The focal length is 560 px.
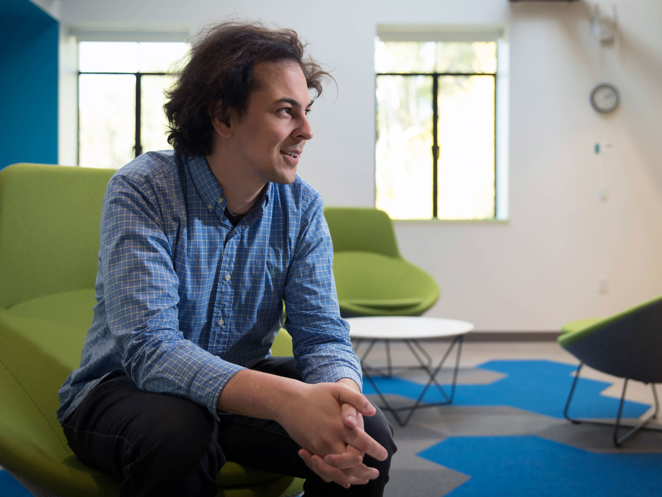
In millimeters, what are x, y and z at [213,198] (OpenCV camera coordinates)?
(-233, -99, 1118)

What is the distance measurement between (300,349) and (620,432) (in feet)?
6.05

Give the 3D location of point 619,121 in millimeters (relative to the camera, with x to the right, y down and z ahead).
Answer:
(2428, -1067, 4676)

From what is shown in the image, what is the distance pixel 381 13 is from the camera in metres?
4.67

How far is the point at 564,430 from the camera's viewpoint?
237 centimetres

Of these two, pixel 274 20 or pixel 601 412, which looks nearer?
pixel 601 412

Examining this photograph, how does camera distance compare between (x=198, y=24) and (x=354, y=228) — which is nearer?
(x=354, y=228)

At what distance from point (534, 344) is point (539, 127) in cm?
181

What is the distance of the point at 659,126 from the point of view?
15.3ft

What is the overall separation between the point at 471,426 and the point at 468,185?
2982 millimetres

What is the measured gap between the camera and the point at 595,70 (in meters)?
4.66

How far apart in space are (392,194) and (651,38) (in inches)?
99.0

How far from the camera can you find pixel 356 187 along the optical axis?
468 cm

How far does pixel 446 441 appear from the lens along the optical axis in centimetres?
226

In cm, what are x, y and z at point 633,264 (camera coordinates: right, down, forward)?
(256, 13, 468)

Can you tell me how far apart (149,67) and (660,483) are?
189 inches

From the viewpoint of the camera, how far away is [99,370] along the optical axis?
1.07m

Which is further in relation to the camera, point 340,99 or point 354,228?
point 340,99

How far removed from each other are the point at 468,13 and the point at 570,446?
3717 mm

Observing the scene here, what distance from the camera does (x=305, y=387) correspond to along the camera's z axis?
2.86 ft

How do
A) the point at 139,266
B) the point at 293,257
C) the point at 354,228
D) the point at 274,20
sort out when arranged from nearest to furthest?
the point at 139,266
the point at 293,257
the point at 354,228
the point at 274,20

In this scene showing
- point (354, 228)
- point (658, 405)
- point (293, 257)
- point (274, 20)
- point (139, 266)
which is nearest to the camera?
point (139, 266)

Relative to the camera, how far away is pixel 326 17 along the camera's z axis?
182 inches
